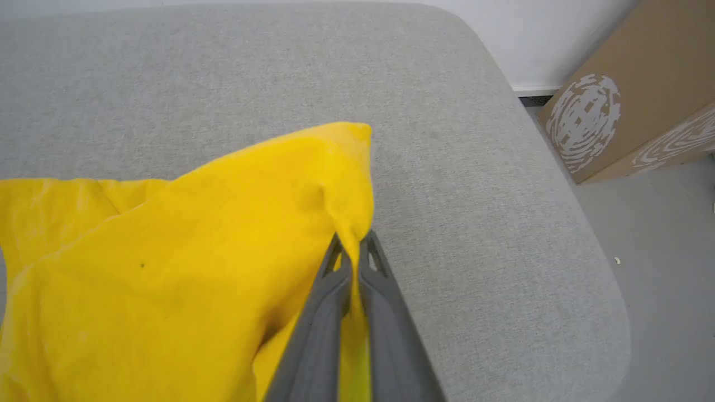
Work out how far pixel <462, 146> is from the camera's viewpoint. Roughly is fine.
27 centimetres.
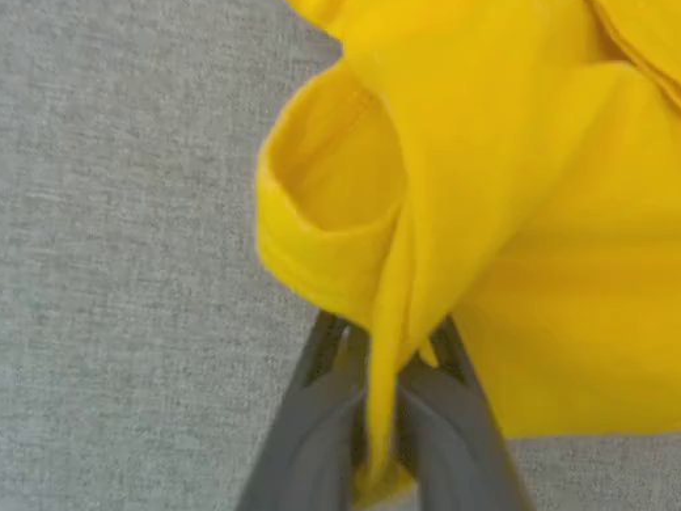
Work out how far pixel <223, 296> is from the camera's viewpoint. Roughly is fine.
15 centimetres.
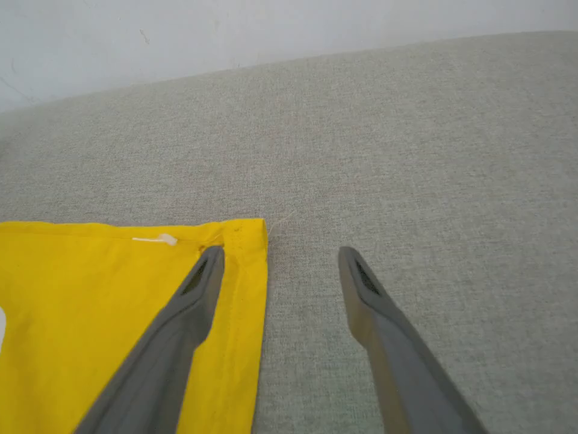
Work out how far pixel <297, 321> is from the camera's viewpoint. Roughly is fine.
15 centimetres.
